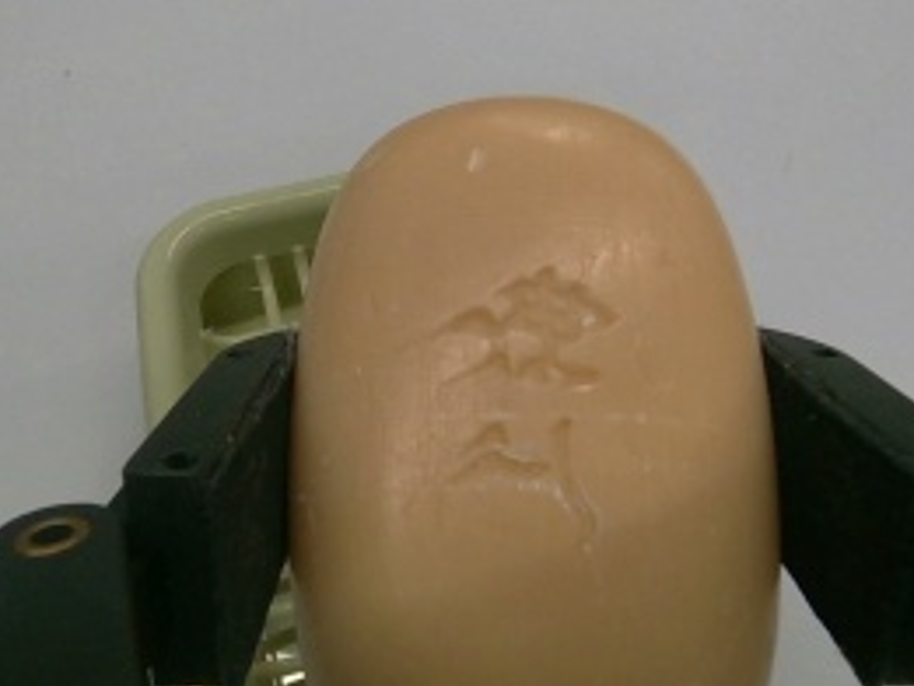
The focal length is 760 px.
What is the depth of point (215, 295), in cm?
17.0
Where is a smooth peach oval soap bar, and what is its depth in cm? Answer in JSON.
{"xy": [534, 547], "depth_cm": 7.1}
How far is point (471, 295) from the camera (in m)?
0.079
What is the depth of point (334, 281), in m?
0.085
